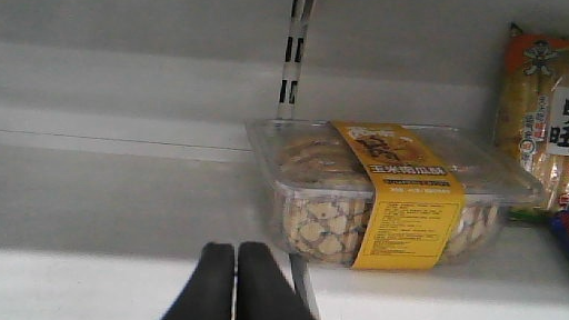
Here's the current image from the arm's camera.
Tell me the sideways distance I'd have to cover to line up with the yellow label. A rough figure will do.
right: 0.14 m
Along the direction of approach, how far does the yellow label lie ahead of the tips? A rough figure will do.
about 0.29 m
